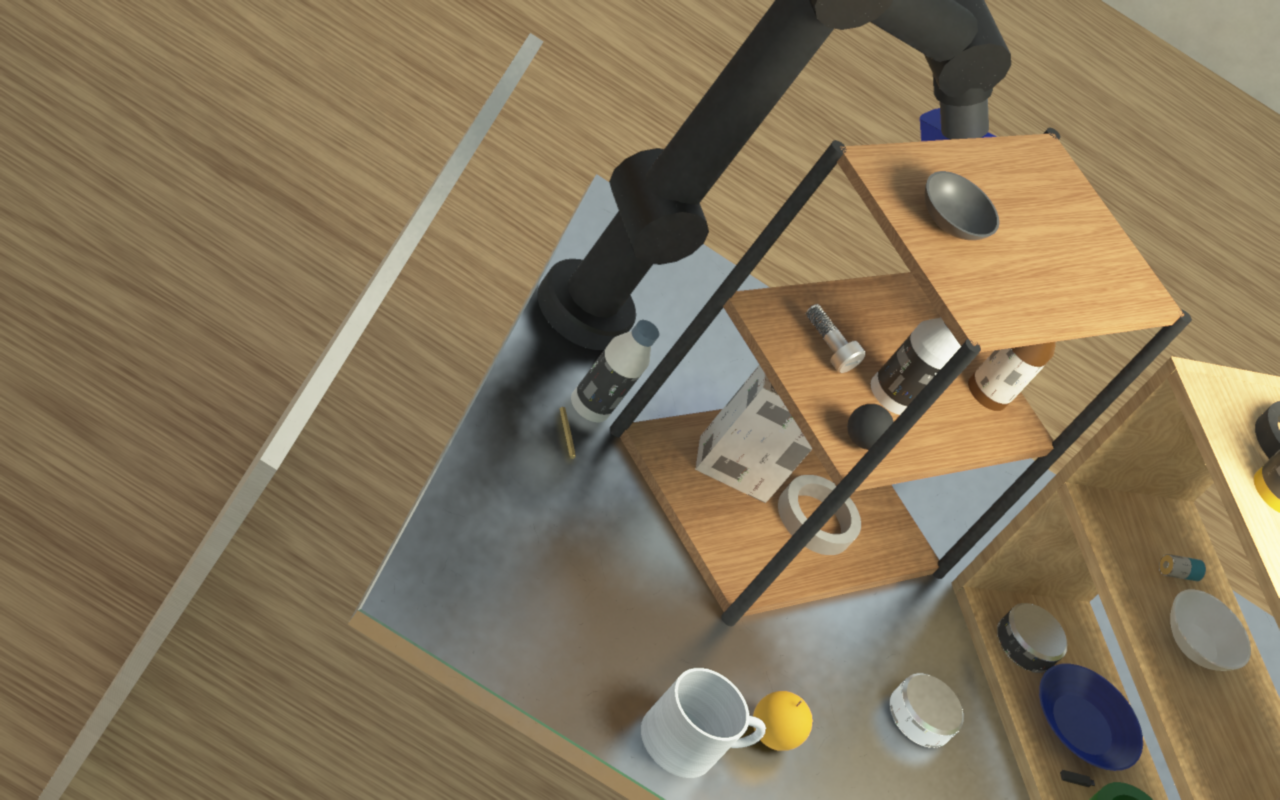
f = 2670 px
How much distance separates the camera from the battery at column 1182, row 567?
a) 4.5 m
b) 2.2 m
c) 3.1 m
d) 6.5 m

c

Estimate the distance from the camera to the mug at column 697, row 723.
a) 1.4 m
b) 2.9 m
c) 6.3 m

b

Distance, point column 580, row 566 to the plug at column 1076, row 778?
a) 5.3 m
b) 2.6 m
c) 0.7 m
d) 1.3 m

c

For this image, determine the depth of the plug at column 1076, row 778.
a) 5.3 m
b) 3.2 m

b

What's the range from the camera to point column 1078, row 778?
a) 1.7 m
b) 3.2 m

b

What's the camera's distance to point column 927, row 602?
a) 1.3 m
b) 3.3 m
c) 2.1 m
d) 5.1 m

b

